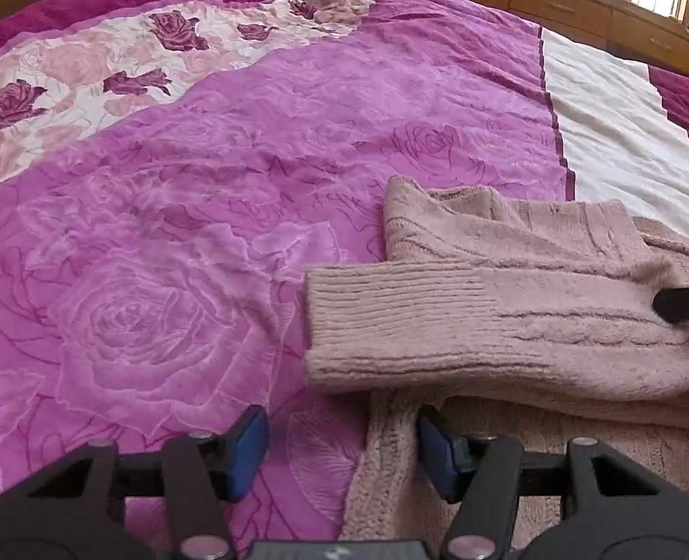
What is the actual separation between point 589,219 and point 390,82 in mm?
353

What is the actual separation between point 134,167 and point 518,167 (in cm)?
32.2

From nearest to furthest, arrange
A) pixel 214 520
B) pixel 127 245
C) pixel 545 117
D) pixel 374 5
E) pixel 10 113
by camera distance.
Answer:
pixel 214 520 → pixel 127 245 → pixel 10 113 → pixel 545 117 → pixel 374 5

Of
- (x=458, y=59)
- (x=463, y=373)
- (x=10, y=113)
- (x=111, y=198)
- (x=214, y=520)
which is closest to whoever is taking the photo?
(x=214, y=520)

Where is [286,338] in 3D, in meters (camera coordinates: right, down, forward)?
(-0.024, 0.024, 0.185)

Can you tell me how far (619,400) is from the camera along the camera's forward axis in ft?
0.493

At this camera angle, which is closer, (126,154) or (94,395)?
(94,395)

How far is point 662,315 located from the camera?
0.633 ft

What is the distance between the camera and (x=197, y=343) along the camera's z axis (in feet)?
0.604

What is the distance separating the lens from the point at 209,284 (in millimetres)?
213

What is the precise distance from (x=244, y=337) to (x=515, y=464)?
131 millimetres

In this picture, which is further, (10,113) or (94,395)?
(10,113)

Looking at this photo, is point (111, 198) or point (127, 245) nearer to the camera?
point (127, 245)

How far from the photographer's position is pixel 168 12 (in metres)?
0.674

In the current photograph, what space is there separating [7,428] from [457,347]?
0.177m

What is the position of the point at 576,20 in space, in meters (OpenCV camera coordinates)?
(1.203, -1.365, 1.864)

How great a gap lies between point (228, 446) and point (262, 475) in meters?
0.050

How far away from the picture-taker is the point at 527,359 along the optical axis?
14.9 centimetres

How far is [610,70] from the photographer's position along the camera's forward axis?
32.84 inches

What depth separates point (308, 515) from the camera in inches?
5.20

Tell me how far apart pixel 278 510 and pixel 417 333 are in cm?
7.7

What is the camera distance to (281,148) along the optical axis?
13.73 inches

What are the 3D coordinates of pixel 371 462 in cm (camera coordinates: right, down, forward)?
(0.9, 5.9, 14.0)
